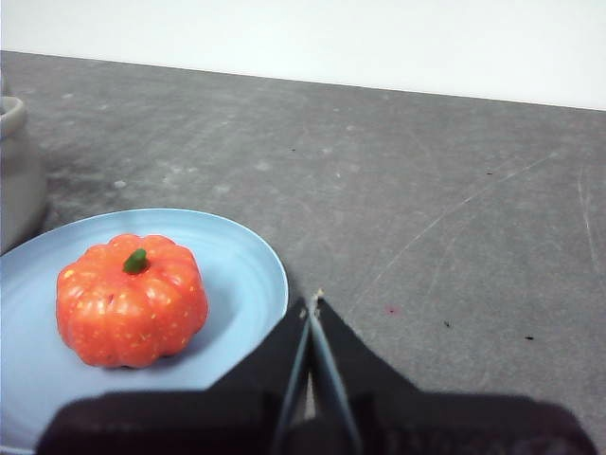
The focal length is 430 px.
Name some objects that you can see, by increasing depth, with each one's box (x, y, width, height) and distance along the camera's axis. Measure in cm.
1. orange pumpkin: [56, 234, 152, 134], 21.8 cm
2. gray pot: [0, 96, 46, 158], 29.6 cm
3. light blue plate: [0, 209, 288, 244], 30.4 cm

